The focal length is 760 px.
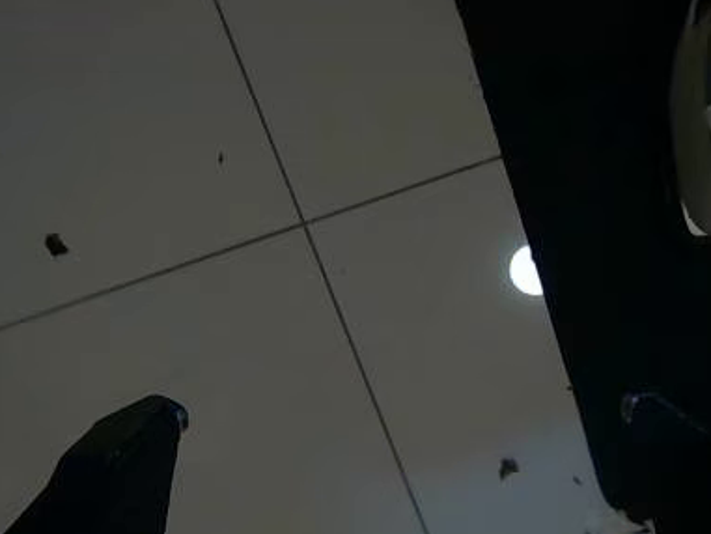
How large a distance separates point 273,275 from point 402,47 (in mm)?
218

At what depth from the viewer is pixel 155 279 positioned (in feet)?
2.28

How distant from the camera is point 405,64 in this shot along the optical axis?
58.0 cm

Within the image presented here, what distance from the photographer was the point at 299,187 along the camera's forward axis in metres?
0.64

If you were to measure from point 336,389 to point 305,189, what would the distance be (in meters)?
0.18

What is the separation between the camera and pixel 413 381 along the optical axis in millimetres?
662

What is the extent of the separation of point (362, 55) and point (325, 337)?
23.9 cm

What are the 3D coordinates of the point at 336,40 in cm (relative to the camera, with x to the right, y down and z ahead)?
(-1.4, -17.2, 59.0)

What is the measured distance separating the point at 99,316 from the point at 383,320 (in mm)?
280

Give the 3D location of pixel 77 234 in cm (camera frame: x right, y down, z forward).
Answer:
(-25.9, -3.0, 71.1)

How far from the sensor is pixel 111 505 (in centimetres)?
7.9

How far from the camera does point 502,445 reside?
660 millimetres

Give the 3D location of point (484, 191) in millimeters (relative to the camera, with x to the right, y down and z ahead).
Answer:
(100, -58, 591)

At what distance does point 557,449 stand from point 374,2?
0.40 meters

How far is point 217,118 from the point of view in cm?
63.4

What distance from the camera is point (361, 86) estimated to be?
596mm

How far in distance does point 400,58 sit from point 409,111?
0.04 meters

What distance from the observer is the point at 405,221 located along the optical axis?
0.62m
